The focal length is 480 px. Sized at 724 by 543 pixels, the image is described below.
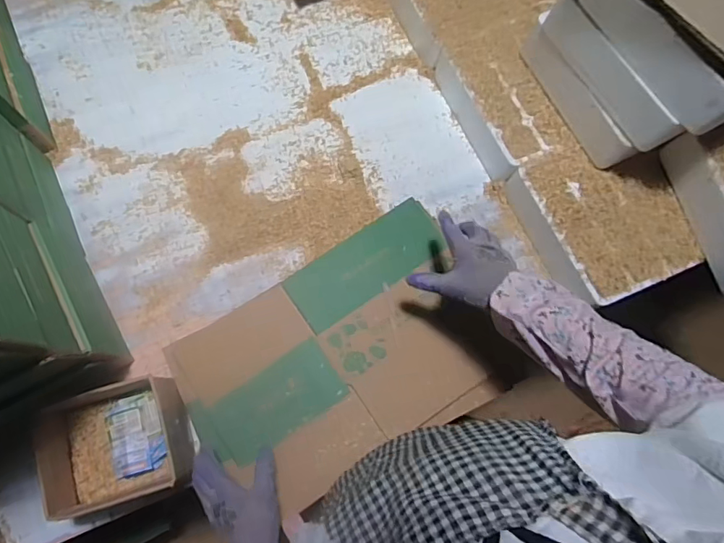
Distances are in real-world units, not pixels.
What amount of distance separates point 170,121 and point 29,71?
0.270 m

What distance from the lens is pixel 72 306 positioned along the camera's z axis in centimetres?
56.1

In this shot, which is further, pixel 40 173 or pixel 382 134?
pixel 382 134

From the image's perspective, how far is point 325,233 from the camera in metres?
0.789

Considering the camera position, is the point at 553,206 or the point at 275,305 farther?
the point at 553,206

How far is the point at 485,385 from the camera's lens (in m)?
0.698

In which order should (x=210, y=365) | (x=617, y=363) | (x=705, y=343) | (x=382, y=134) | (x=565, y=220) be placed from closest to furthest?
(x=617, y=363), (x=210, y=365), (x=565, y=220), (x=382, y=134), (x=705, y=343)

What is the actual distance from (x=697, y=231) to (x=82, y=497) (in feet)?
3.078

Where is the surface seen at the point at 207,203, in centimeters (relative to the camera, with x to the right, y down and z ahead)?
(-25.8, -11.2, 77.6)

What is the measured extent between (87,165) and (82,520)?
1.842 feet

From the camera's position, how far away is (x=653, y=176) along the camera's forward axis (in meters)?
0.812

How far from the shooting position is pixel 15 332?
39.9 centimetres

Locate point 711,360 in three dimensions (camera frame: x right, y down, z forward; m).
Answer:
(1.098, 0.287, 1.679)

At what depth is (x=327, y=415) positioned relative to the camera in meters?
0.653

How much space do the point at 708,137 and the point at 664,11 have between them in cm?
21.3

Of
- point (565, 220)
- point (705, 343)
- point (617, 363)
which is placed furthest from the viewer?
point (705, 343)

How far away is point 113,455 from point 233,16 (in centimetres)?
78.0

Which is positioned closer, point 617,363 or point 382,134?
point 617,363

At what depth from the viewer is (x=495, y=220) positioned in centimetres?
81.9

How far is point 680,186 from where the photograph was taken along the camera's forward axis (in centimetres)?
77.3

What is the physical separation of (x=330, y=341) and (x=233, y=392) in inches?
6.17

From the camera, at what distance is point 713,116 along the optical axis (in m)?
0.615

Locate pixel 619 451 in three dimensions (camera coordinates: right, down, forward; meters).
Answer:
(0.162, 0.116, 0.328)
